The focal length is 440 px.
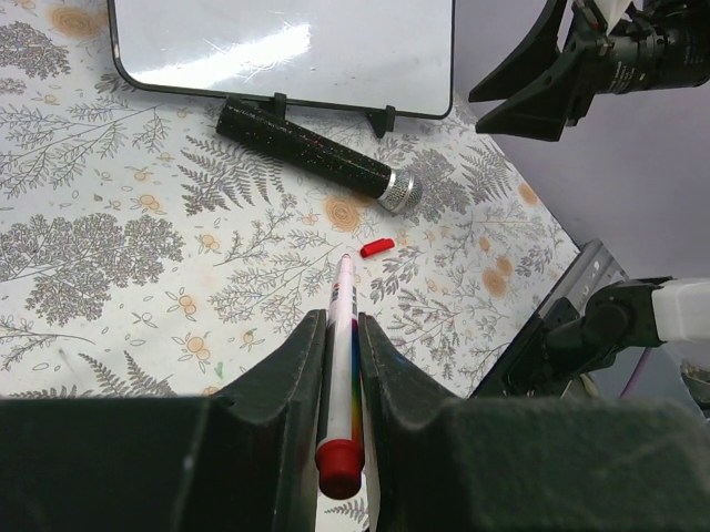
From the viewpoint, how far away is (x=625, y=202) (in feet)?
2.220

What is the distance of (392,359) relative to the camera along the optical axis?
98 mm

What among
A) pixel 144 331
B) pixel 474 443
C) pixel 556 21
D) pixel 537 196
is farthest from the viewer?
pixel 537 196

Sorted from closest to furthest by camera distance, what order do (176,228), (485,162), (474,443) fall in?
1. (474,443)
2. (176,228)
3. (485,162)

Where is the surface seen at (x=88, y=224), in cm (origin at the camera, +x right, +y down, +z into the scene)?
(-20.0, -3.5, 33.5)

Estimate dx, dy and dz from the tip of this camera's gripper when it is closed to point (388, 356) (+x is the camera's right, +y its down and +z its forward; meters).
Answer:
(0.011, 0.002, -0.049)

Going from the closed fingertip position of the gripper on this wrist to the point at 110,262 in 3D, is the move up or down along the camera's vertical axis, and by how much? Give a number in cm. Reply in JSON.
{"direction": "up", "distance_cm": 2.4}

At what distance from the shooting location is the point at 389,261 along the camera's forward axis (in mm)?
476

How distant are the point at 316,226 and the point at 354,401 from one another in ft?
1.155

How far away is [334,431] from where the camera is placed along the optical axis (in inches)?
3.64

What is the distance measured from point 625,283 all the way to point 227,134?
434mm

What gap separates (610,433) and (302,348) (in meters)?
0.080

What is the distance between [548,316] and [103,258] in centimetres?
51.4

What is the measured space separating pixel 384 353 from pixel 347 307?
47mm

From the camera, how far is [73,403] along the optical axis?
0.108ft

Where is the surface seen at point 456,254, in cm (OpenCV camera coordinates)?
(13.6, -1.9, 53.6)

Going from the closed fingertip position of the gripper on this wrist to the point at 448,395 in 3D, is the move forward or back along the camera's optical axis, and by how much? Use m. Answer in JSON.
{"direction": "back", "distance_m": 0.071}

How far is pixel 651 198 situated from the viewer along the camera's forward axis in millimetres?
652

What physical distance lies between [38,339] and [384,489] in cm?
30.8

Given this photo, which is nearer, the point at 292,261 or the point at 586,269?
the point at 292,261

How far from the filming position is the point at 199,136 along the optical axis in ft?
1.382

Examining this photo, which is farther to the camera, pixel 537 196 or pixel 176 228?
pixel 537 196

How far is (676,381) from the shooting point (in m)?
0.668

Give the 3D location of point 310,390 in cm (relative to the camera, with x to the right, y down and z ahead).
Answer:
(-0.7, 2.3, 8.3)

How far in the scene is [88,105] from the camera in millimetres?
377

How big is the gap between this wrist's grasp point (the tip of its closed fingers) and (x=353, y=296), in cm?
1.3
